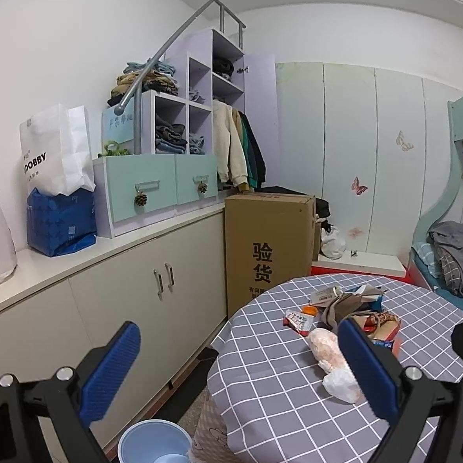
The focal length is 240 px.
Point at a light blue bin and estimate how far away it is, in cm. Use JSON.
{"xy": [154, 449], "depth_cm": 62.7}
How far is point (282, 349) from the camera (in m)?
0.367
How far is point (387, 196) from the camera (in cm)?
147.8
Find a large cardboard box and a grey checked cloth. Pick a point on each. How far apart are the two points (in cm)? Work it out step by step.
Large cardboard box: at (269, 229), depth: about 118.8 cm
Grey checked cloth: at (287, 427), depth: about 22.8 cm
Offset across the image: about 34.2 cm
Depth offset = 118.8 - 22.8 = 96.0 cm
Straight-line distance = sqrt(offset across the image^2 + depth offset^2) = sqrt(34.2^2 + 96.0^2) = 101.9 cm
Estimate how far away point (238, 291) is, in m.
1.384
